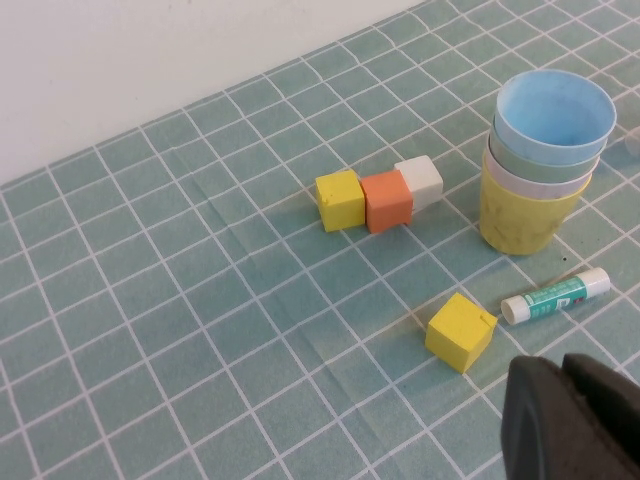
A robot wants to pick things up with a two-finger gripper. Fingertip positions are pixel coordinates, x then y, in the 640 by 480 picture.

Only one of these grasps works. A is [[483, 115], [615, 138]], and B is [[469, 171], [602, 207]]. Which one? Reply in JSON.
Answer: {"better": "A", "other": "slips"}

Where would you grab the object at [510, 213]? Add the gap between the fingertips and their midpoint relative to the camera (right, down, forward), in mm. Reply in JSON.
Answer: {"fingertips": [[481, 122], [614, 152]], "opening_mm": 90, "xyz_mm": [156, -76, 424]}

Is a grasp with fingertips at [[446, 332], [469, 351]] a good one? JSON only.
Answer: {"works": false, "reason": "too_narrow"}

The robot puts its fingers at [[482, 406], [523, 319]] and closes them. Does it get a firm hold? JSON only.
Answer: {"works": false, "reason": "slips"}

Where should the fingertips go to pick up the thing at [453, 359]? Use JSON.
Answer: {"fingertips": [[426, 317], [491, 365]]}

